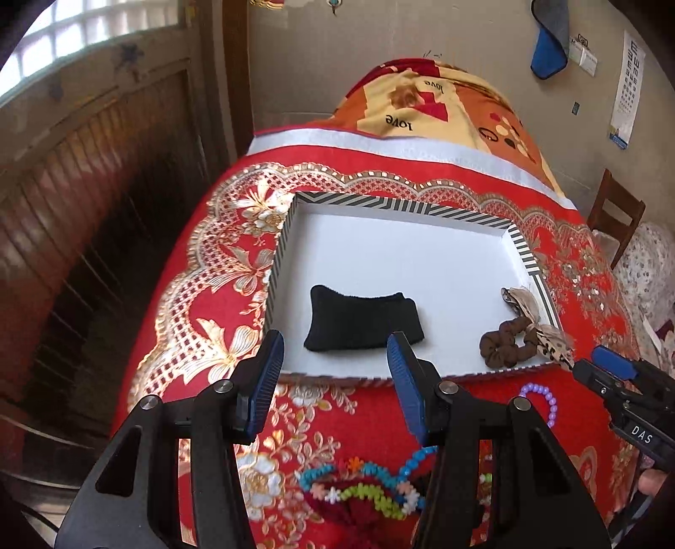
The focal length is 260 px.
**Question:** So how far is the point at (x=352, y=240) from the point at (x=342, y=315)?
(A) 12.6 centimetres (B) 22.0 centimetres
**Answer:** A

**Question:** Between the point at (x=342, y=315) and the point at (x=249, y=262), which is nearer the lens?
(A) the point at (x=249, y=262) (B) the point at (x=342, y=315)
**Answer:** B

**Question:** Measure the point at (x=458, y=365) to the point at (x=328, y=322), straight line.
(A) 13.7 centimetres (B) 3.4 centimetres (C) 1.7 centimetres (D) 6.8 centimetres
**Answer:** A

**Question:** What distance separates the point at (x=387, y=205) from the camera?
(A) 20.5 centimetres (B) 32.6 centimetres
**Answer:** B

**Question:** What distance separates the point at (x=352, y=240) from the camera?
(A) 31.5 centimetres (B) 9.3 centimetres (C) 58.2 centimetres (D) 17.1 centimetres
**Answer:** A

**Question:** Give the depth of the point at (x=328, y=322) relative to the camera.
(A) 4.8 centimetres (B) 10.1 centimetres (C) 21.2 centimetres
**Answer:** C

